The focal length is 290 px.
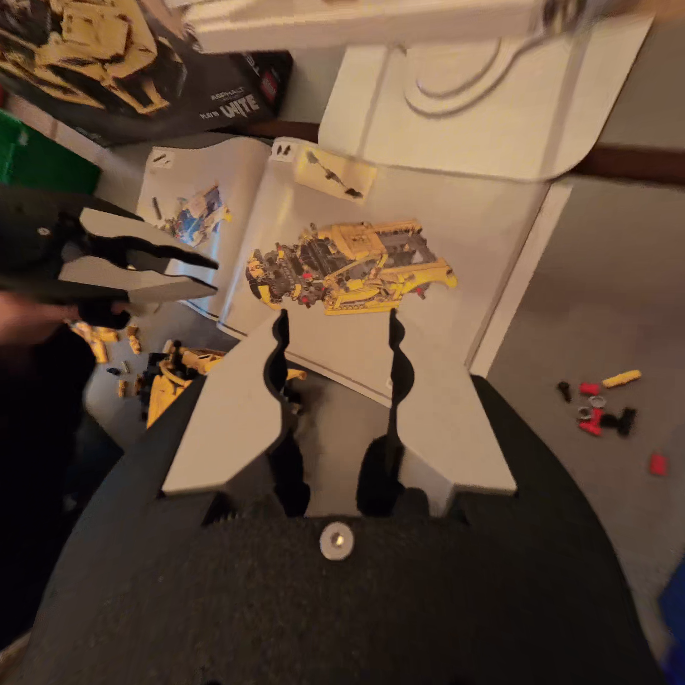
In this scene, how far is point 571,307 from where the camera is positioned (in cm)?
18.7

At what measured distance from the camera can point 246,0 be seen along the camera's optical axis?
0.141 m

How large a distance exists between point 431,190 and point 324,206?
9.3 centimetres

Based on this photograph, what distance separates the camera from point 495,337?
0.206 metres

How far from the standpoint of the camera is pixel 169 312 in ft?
1.272

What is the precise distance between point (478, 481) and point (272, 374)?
2.58 inches

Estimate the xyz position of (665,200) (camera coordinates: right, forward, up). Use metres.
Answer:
(0.190, 0.170, 0.084)

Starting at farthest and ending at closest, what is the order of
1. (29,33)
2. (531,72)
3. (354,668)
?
(29,33) → (531,72) → (354,668)

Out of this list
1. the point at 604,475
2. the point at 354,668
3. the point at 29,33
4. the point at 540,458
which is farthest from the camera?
the point at 29,33

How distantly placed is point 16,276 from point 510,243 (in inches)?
13.30

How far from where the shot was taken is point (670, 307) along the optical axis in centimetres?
16.6

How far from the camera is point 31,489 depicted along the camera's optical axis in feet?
0.983

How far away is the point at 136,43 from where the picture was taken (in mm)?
261

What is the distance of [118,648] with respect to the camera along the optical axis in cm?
3.9

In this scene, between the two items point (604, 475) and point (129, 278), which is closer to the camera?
point (604, 475)

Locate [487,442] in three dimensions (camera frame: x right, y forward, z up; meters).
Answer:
(0.036, 0.071, -0.024)

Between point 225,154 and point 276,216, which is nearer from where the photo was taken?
point 276,216

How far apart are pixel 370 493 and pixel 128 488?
215mm

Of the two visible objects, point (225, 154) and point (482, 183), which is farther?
point (225, 154)

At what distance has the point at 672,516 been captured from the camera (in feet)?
0.523

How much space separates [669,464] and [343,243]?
26.0 cm

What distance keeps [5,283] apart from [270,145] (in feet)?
0.862

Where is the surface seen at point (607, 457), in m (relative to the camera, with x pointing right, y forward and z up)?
(0.159, 0.174, -0.069)
